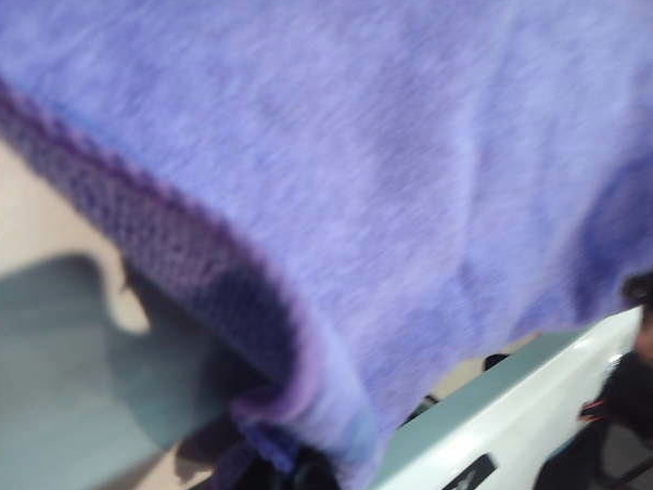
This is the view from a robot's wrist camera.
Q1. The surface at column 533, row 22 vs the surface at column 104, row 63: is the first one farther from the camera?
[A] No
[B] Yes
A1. B

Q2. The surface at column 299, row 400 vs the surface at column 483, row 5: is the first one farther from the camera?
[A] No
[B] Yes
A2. A

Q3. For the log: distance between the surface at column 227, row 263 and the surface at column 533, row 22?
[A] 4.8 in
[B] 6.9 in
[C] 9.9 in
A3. A

